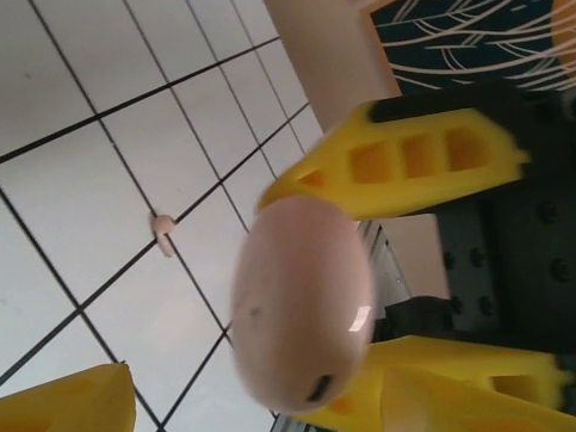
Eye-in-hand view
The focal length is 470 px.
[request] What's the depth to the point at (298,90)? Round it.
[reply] From where the picture was taken, the point at (298,90) is about 67 cm away.
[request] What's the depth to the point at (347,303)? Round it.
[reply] From where the picture was taken, the point at (347,303) is about 9 cm away.
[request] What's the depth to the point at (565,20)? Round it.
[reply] From where the picture was taken, the point at (565,20) is about 61 cm away.
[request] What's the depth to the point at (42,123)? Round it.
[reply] From where the picture was taken, the point at (42,123) is about 29 cm away.
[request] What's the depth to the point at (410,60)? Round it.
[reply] From where the picture was taken, the point at (410,60) is about 69 cm away.
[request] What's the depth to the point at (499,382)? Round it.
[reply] From where the picture was taken, the point at (499,382) is about 12 cm away.
